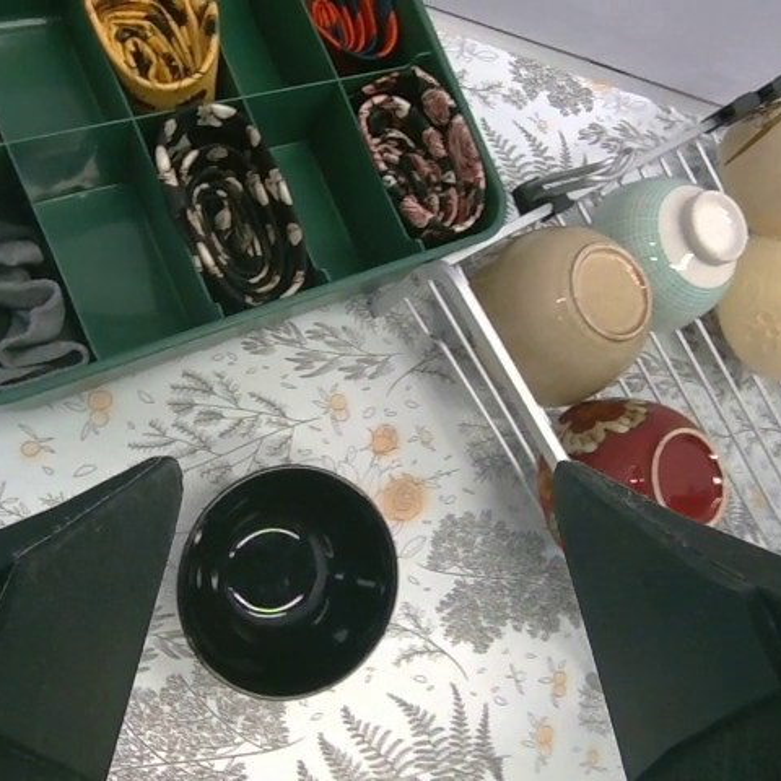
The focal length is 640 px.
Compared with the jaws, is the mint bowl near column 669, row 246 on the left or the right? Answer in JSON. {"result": "right"}
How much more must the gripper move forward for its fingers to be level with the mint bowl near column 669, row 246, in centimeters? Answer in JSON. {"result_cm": 25.4}
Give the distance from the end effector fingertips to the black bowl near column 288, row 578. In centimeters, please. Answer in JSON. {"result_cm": 22.8}
